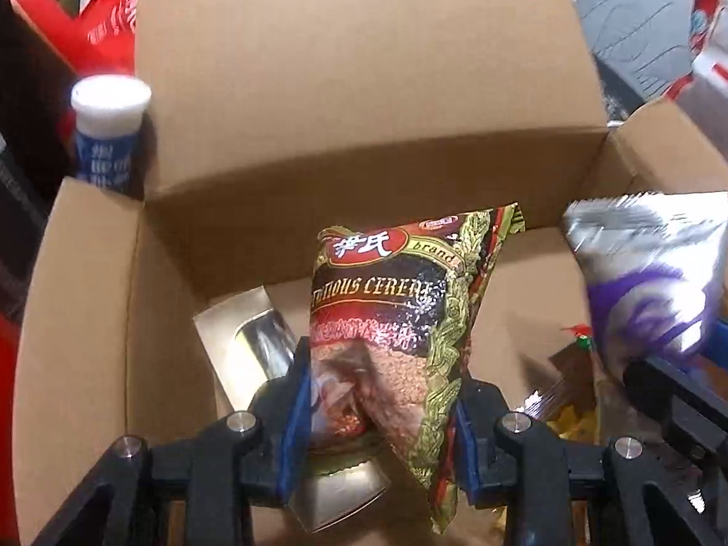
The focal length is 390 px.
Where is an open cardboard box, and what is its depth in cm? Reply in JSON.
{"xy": [88, 327], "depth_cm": 9.4}
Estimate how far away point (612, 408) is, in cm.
11.3
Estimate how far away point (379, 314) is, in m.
0.092
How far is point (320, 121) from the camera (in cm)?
14.8
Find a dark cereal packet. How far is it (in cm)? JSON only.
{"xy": [401, 321], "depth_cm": 9.0}
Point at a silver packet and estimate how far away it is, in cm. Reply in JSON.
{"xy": [653, 285], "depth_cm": 9.7}
